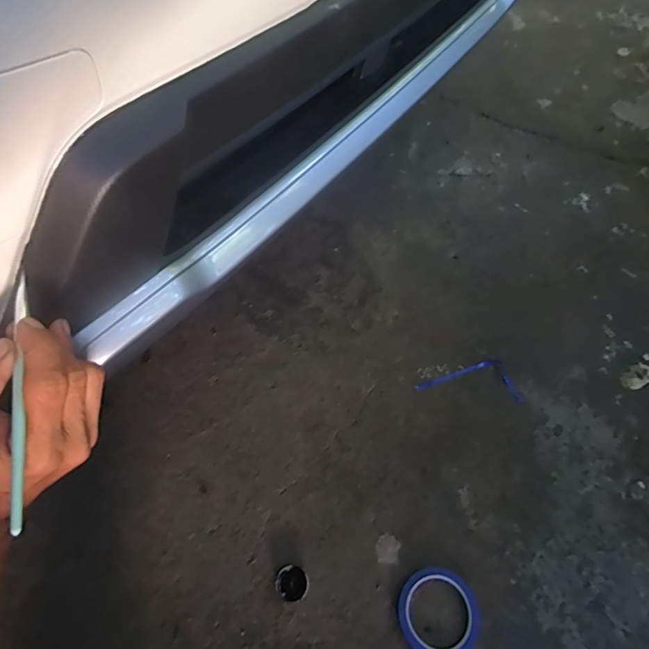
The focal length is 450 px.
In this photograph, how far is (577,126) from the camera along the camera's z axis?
3.760ft

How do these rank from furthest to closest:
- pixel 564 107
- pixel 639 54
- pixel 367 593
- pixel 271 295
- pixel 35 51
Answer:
pixel 639 54 → pixel 564 107 → pixel 271 295 → pixel 367 593 → pixel 35 51

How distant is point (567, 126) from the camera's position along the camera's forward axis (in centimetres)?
114.4

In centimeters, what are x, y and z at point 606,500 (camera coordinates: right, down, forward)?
(41.1, 25.7, 65.4)

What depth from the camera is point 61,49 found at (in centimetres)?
21.0

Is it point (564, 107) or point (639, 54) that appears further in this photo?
point (639, 54)

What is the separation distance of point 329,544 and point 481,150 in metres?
0.93

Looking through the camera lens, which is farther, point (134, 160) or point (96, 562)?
point (96, 562)

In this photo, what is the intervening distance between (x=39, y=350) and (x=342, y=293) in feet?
2.02

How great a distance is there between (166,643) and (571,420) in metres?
0.66

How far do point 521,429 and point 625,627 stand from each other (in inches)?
10.61

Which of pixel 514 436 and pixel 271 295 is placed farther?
pixel 271 295

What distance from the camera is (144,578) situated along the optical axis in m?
0.58

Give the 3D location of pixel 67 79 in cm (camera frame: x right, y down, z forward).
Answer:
(-12.6, -12.0, 22.0)

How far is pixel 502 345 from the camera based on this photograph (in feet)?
2.58

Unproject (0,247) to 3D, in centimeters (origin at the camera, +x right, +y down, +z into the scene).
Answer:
(-18.6, -4.5, 25.8)

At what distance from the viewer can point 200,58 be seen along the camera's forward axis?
0.922 ft

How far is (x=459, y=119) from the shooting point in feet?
3.73

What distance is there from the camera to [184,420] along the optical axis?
69.0 cm

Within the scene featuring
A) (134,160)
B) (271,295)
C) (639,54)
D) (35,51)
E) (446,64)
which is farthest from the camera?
(639,54)

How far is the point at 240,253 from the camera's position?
1.450 ft

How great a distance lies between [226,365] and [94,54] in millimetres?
563

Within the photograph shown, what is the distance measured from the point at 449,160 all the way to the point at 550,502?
76.0 cm
